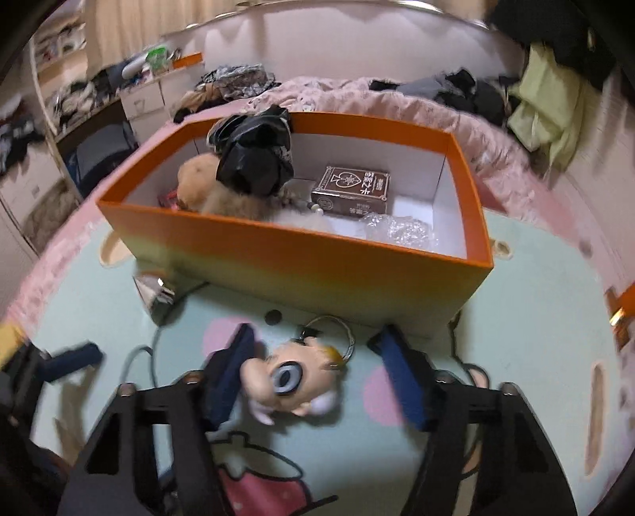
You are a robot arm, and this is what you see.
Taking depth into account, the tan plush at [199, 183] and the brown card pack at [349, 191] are 10.3 cm apart.
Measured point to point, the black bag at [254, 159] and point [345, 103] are 47.3 cm apart.
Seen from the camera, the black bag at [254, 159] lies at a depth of 12.1 cm.
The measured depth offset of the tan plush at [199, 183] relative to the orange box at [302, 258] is 4.9 cm.
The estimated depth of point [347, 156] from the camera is 17.9 cm.
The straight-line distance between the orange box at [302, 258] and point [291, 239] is 1.0 cm.
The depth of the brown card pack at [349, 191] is 16.6 cm.
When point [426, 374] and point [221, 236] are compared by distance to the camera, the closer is point [426, 374].
